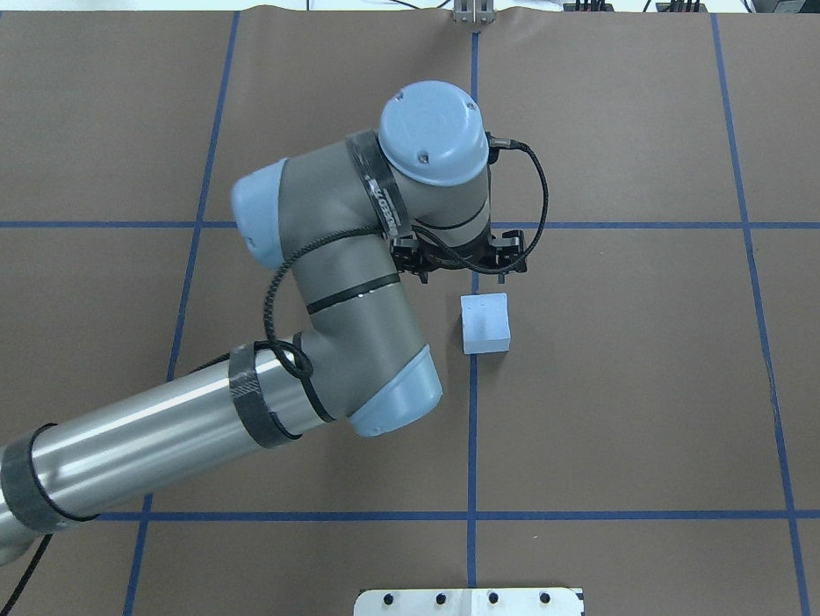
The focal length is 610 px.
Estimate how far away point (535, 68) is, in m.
1.000
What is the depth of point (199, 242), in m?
0.888
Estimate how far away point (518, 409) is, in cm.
80.4
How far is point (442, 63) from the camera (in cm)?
100.7
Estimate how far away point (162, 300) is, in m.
0.852
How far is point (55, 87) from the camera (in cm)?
97.2
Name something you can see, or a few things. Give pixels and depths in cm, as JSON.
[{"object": "aluminium frame post", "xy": [473, 3], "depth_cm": 99.1}]
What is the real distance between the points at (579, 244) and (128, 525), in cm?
68.4
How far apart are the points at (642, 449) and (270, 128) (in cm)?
72.1
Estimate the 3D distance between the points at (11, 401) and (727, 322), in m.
0.956
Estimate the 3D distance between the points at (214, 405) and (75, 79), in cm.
82.7
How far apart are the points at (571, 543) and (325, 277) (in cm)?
48.9
